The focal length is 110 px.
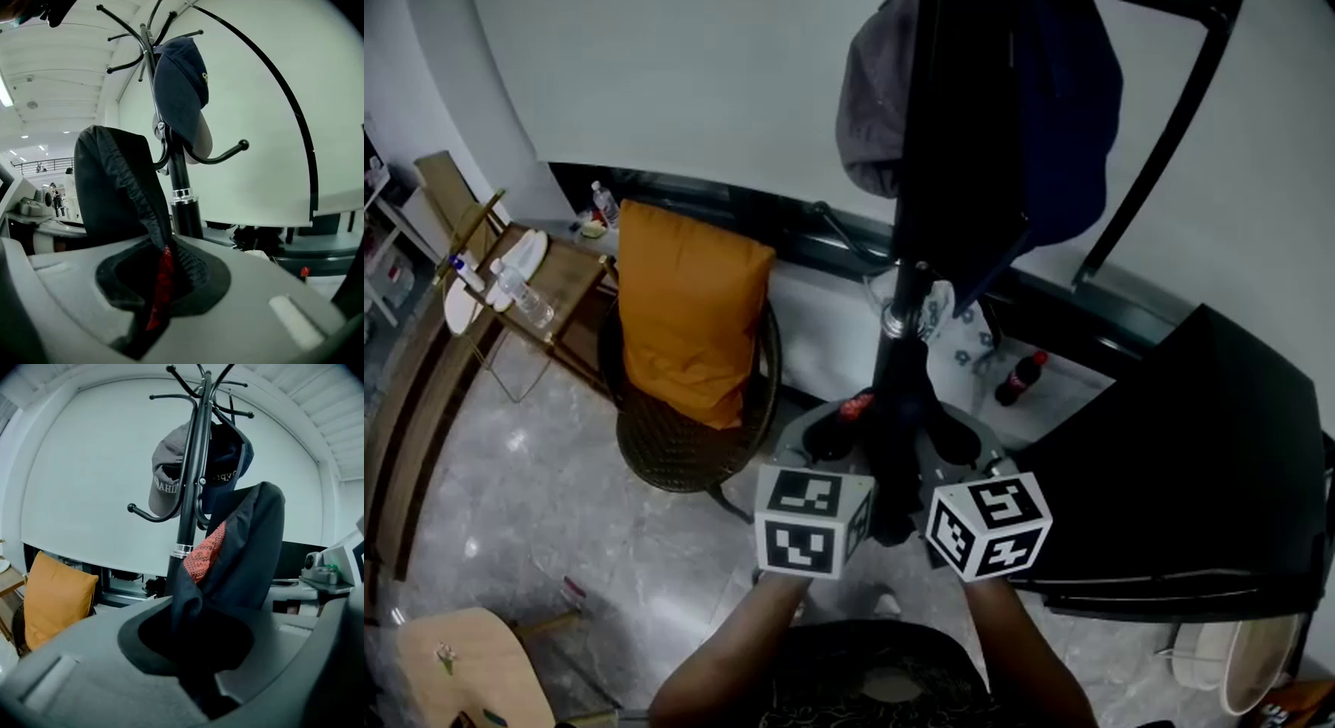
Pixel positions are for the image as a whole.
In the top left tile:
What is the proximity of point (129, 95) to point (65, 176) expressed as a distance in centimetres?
228.6

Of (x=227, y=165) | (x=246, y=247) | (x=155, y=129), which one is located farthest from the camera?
(x=246, y=247)

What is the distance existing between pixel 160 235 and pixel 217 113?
57.1 cm

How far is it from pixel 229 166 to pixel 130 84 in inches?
66.25

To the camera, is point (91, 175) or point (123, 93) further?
point (123, 93)

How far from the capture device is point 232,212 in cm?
49.1

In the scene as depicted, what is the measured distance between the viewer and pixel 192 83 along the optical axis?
0.120 meters

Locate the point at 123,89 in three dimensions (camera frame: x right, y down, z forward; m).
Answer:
(-0.863, -1.464, 1.197)

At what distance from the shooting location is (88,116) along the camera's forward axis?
1.671m

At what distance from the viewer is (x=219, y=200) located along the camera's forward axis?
1.744 feet

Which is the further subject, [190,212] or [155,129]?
[155,129]

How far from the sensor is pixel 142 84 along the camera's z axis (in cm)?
87.1

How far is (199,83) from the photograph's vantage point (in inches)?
4.82

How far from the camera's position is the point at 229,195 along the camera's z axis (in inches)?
19.44

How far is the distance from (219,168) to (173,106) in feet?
1.434

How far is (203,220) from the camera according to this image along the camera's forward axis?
60.7 cm

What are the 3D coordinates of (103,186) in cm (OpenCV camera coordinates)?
(-7.3, 0.4, 8.3)

